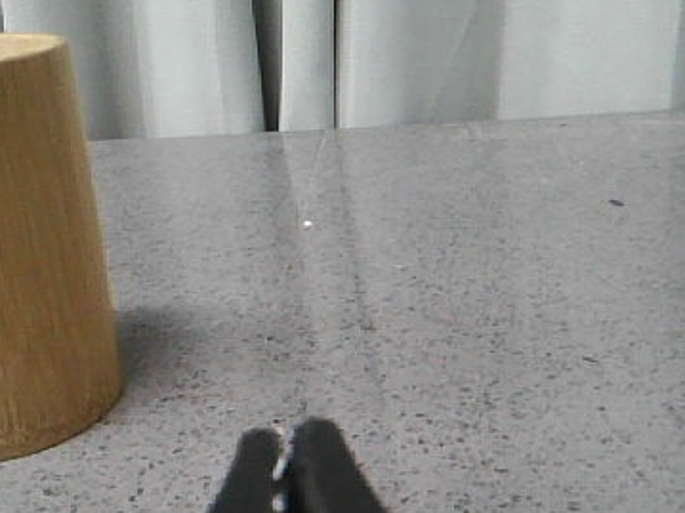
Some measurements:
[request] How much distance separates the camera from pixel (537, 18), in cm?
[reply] Somewhere near 67.7 centimetres.
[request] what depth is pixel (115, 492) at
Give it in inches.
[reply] That's 11.2 inches.
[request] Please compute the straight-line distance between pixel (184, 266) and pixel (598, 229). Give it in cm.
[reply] Best guess: 20.3 centimetres.
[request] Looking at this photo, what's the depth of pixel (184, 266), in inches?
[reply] About 17.9 inches from the camera.
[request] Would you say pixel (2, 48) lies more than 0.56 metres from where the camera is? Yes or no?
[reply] no
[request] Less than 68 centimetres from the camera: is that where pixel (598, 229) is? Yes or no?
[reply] yes
